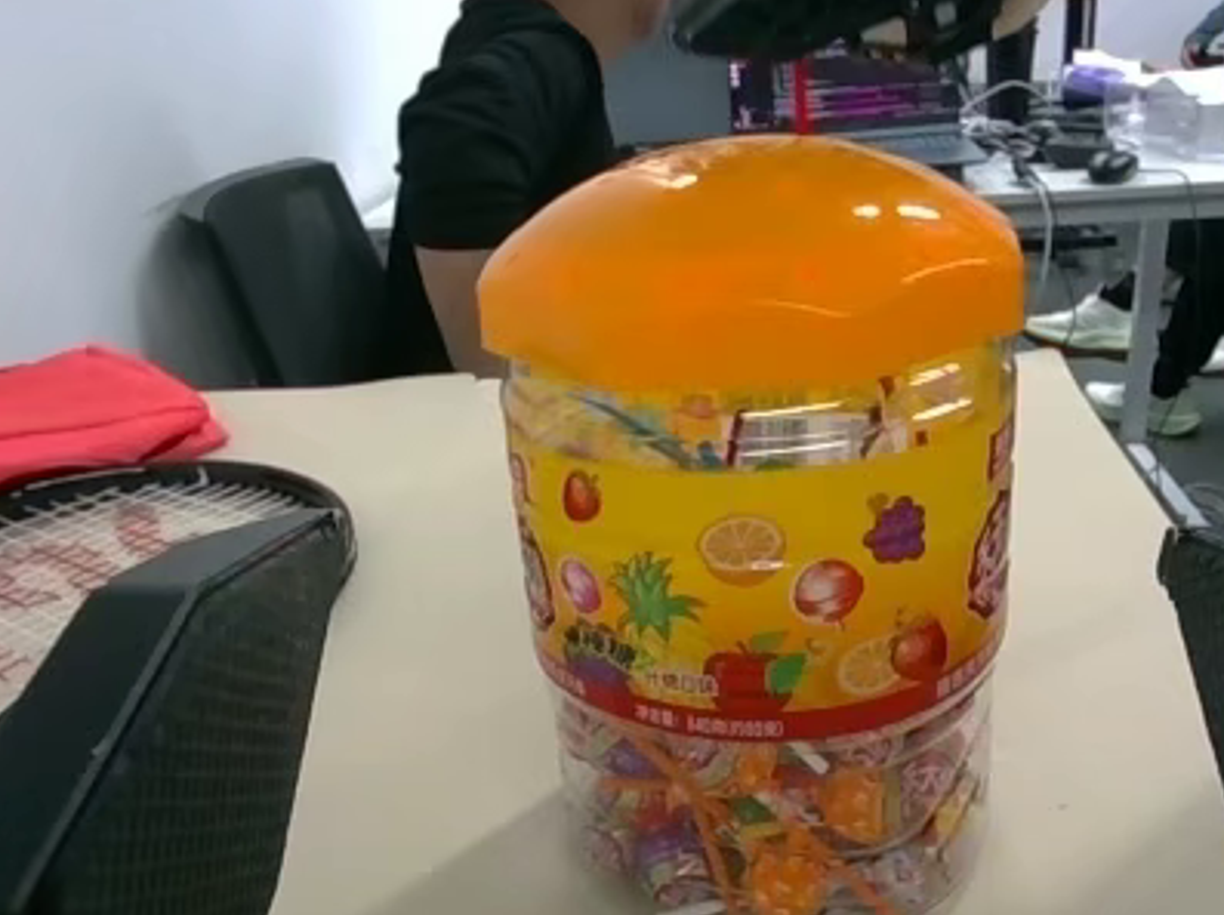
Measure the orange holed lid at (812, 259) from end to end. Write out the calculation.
True size ≈ 13.3 cm
Edges: (484, 272), (1017, 251)
Size in the image = √((1017 - 484)² + (272 - 251)²) = 533 px
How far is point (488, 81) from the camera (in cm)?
115.4
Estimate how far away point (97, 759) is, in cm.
6.2
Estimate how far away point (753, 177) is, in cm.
28.0
